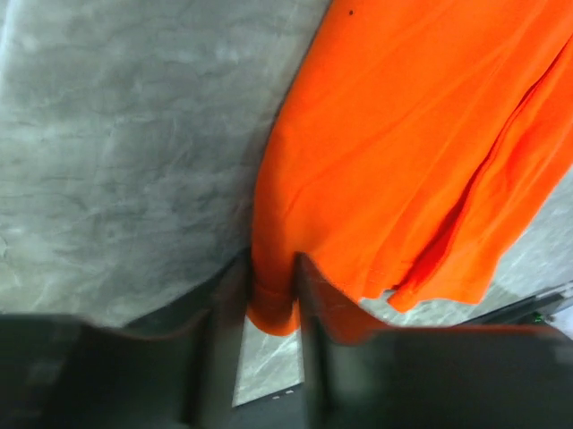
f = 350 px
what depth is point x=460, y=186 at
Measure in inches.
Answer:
approximately 7.7 in
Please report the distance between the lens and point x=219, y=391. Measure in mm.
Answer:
approximately 91 mm
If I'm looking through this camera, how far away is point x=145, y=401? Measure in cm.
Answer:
approximately 5.3 cm
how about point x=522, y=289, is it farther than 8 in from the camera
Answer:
yep
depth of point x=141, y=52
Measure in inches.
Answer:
approximately 3.6 in
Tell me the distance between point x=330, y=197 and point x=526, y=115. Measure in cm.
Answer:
approximately 12.8 cm
